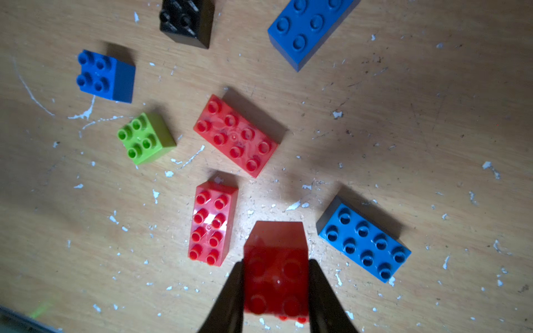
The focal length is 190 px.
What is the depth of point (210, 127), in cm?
14.7
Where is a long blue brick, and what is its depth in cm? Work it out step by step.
Pixel: (347, 230)
Edges: (348, 257), (373, 224)
Span in pixels = √((373 - 348)² + (257 - 224)²) = 41 px
True span ≈ 3.1 cm
Depth = focal length × true span / span in pixels = 190 × 3.1 / 41 = 14.4 cm
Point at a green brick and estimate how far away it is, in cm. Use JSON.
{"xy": [145, 136], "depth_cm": 15.7}
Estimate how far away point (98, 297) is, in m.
0.21
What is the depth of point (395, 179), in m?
0.15
